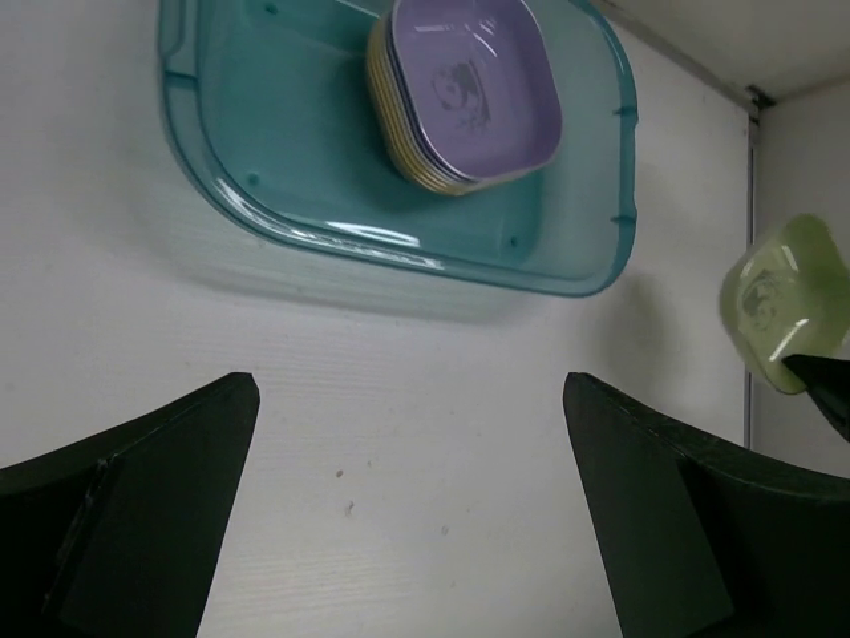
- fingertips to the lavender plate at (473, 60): 33.9 cm.
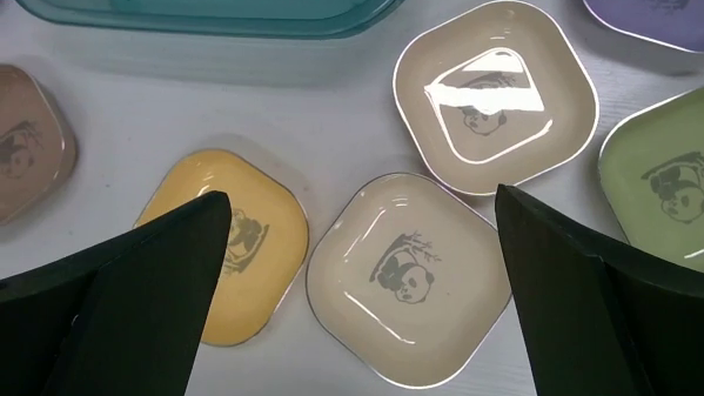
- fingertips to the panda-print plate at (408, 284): 26.2 cm.
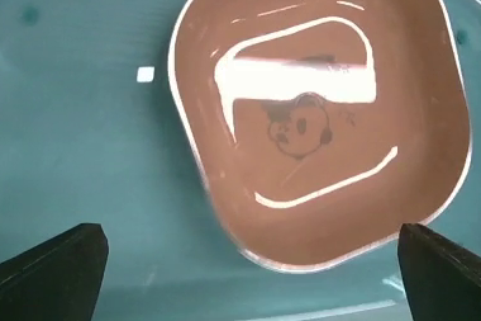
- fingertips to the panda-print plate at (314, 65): 13.2 cm.
